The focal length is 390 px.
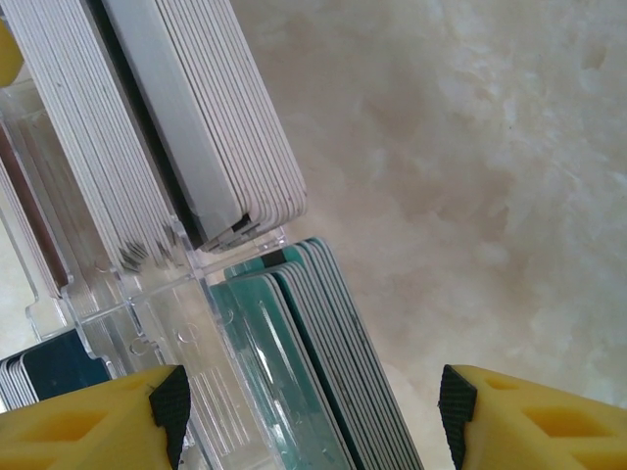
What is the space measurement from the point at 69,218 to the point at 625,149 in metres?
0.283

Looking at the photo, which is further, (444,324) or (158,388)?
(444,324)

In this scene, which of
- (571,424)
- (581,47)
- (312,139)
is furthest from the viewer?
(581,47)

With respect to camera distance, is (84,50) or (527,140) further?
(527,140)

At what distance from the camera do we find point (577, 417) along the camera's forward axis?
68 millimetres

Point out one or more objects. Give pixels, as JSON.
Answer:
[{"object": "credit cards", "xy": [225, 127]}]

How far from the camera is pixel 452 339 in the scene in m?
0.203

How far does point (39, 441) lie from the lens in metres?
0.062

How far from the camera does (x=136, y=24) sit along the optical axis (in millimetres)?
79

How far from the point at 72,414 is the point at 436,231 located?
0.575 feet

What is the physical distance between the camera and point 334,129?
0.196 m

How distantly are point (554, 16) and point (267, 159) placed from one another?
230 mm

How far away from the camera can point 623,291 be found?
21.9 cm

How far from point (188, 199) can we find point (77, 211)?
0.063 m

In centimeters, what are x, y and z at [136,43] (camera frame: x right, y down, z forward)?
(-3.8, -4.2, 8.3)

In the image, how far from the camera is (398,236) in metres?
0.199

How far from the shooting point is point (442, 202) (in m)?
0.204

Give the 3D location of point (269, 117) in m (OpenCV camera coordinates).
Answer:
(-0.009, -0.024, 0.077)
